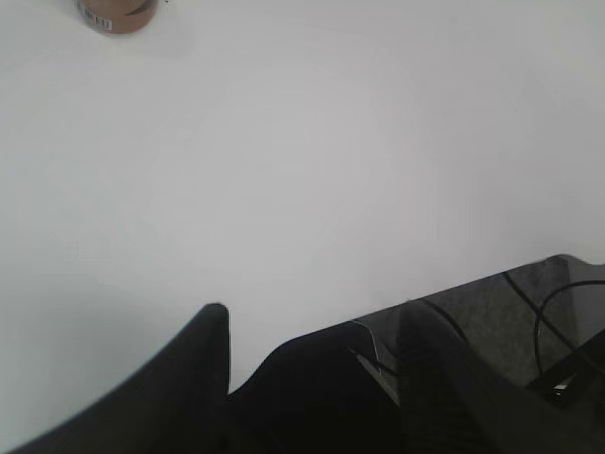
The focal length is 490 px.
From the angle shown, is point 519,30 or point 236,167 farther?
point 519,30

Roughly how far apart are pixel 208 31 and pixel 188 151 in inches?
3.67

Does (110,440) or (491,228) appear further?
(491,228)

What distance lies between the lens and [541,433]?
0.067 meters

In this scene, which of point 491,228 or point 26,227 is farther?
point 491,228

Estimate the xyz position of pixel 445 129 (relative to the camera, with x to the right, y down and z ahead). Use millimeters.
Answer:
(129, -88, 441)

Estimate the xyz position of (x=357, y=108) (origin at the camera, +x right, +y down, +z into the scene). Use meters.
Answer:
(0.046, -0.099, 0.408)

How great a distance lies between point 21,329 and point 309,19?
30.5 cm

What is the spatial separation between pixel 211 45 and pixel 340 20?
0.377 feet

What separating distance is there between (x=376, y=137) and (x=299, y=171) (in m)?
0.078

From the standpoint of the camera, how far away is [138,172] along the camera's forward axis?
0.339 meters

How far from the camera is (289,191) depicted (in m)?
0.380

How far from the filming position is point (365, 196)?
406 millimetres

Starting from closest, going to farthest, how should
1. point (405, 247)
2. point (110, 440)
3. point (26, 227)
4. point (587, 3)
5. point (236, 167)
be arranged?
point (110, 440) → point (26, 227) → point (236, 167) → point (405, 247) → point (587, 3)

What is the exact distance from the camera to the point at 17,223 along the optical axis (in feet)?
1.016

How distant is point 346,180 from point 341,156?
0.020m

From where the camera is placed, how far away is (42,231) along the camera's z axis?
1.032ft

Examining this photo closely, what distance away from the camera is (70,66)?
32.7 cm

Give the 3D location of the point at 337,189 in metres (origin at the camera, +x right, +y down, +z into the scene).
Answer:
(0.028, -0.030, 0.396)

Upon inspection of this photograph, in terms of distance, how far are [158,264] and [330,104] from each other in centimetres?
18.5

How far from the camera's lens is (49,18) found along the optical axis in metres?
0.324

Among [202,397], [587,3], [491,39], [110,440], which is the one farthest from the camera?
[587,3]

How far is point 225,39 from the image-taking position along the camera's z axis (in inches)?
14.53
